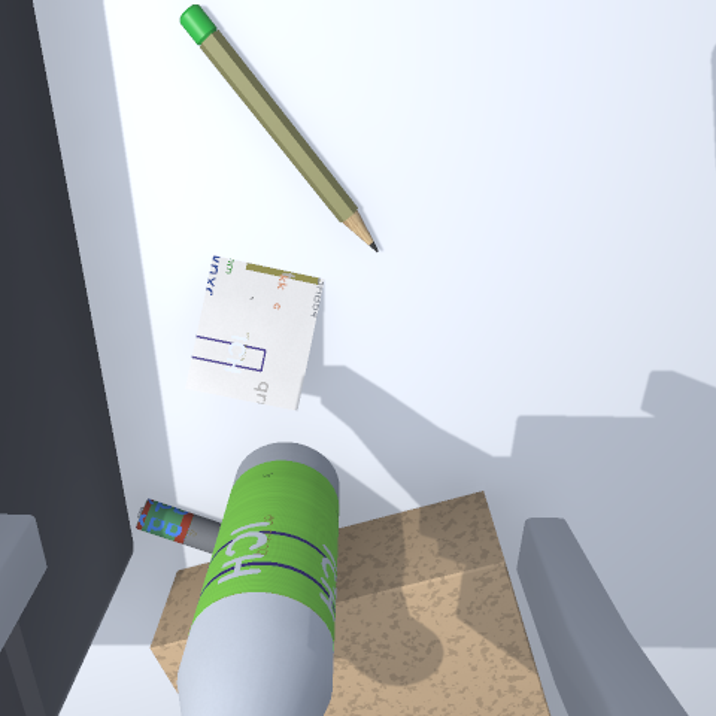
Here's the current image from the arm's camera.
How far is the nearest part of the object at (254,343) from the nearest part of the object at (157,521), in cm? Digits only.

7.1

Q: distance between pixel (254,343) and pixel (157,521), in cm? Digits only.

9.9

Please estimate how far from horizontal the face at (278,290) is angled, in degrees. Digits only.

26

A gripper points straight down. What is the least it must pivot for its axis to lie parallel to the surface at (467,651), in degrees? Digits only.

90

